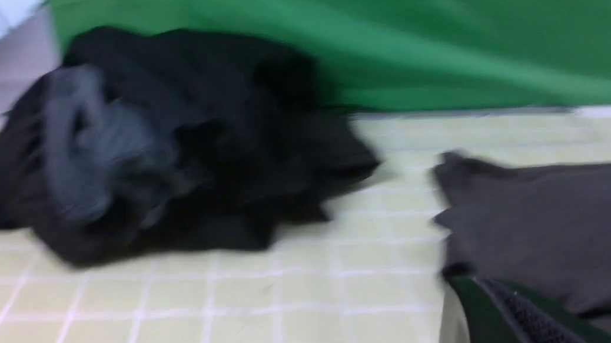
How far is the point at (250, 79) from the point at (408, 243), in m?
approximately 0.183 meters
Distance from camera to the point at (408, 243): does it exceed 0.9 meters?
no
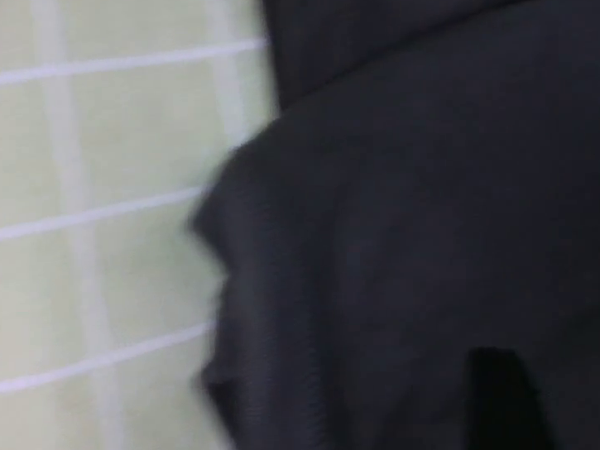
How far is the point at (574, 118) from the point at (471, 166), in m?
approximately 0.037 meters
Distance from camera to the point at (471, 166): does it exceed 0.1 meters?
yes
